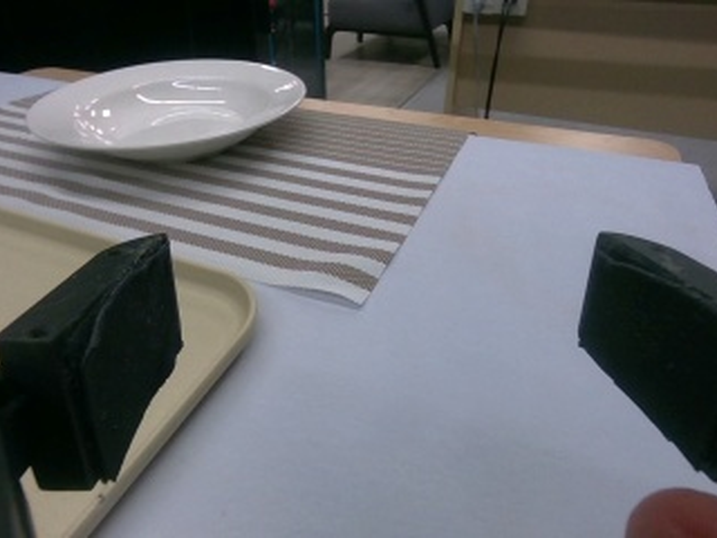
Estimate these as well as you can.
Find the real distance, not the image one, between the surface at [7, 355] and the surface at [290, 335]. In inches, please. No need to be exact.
I get 6 inches.
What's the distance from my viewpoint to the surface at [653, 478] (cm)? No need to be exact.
Close to 17 centimeters.
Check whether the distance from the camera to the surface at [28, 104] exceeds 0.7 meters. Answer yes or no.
No.
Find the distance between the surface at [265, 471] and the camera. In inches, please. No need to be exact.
7 inches.
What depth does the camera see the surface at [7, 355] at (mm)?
The camera is 61 millimeters from the surface at [7, 355].
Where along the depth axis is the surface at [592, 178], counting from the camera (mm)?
I'd estimate 349 millimeters.
